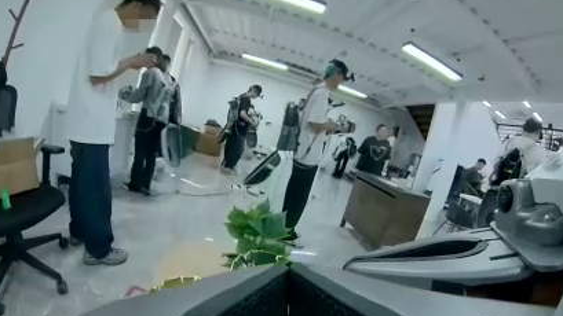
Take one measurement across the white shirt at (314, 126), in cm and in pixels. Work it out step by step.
Real size ≈ 68.3 cm
Edge pixels: (309, 165), (320, 84)
Size in pixels = √((320 − 309)² + (165 − 84)²) = 82 px
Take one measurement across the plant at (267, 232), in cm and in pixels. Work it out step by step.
Real size ≈ 17.0 cm
Edge pixels: (233, 236), (287, 230)
Size in pixels = √((287 − 233)² + (236 − 230)²) = 54 px
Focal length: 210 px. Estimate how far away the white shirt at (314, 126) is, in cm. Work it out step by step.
Distance = focal length × real size / size in pixels = 210 × 68.3 / 82 = 174.9 cm
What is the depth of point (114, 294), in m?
0.78
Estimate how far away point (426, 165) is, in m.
4.48
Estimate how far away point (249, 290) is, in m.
0.07
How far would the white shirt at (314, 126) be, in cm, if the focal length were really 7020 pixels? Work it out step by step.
Distance = focal length × real size / size in pixels = 7020 × 68.3 / 82 = 5847.1 cm
